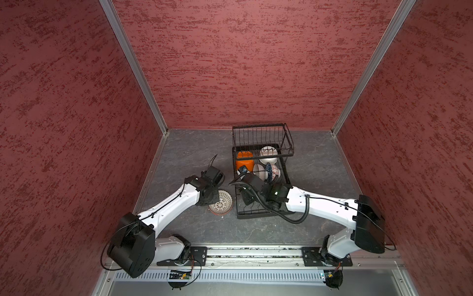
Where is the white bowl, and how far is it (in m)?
(272, 160), 1.007 m
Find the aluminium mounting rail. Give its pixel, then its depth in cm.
(217, 256), 76.3 cm
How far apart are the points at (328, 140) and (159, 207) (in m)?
1.08
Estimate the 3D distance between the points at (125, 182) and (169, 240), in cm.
43.9
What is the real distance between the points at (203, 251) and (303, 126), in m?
0.97
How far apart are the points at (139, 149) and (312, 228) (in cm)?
98.2
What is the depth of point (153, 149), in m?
1.14
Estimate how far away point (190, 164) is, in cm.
106.3
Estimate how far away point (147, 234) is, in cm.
40.5
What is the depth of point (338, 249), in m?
0.60
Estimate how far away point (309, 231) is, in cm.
82.4
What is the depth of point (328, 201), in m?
0.48
